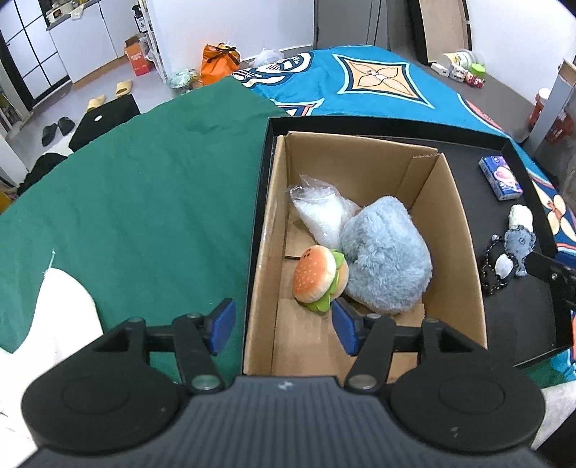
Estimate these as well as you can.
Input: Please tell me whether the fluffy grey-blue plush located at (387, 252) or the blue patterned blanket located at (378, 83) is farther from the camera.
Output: blue patterned blanket
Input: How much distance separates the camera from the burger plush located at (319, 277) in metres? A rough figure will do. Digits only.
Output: 0.19
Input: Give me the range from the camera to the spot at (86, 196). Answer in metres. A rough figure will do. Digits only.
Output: 0.32
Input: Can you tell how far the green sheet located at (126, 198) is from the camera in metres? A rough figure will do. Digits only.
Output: 0.31
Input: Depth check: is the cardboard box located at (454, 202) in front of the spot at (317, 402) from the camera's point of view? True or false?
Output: false
